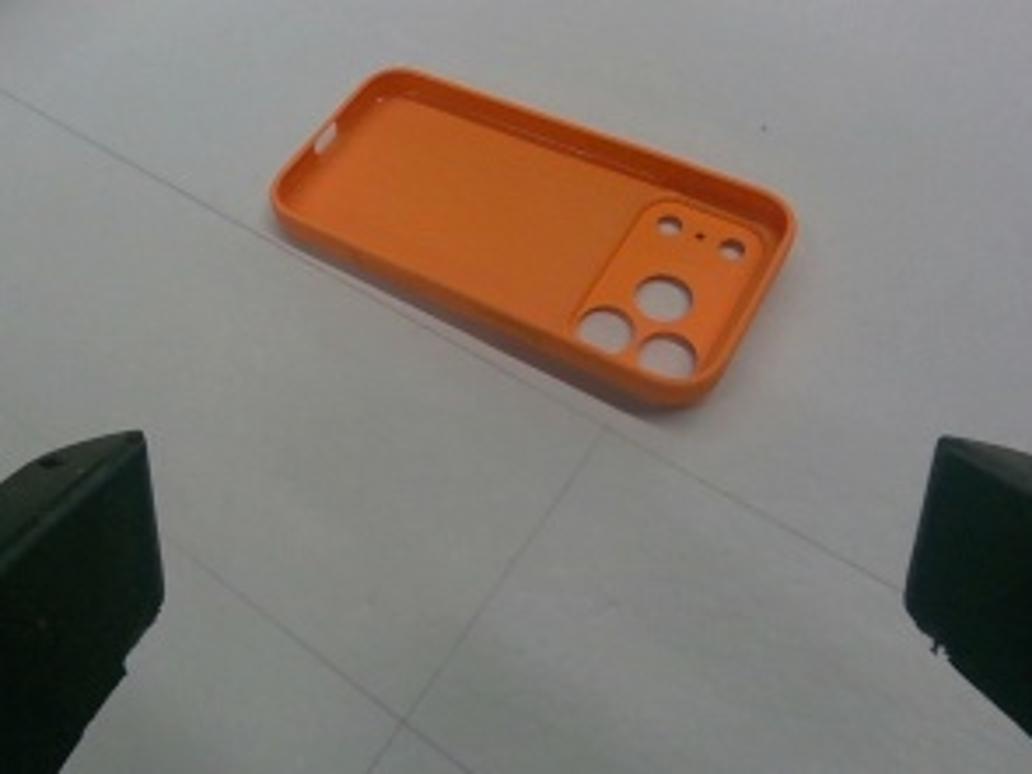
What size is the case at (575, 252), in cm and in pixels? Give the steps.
Physical size ≈ 15.7 cm
Edges: (298, 152), (752, 317)
Size in pixels = sqrt((752 - 298)^2 + (317 - 152)^2) = 483 px
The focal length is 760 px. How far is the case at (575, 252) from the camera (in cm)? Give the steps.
Depth = focal length * physical size / size in pixels = 760 * 15.7 / 483 = 24.7 cm
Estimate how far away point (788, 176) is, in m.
0.243
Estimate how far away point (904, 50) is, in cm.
26.4
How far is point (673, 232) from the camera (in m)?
0.238
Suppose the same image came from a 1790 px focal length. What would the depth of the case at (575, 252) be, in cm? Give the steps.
Depth = focal length * physical size / size in pixels = 1790 * 15.7 / 483 = 58.2 cm
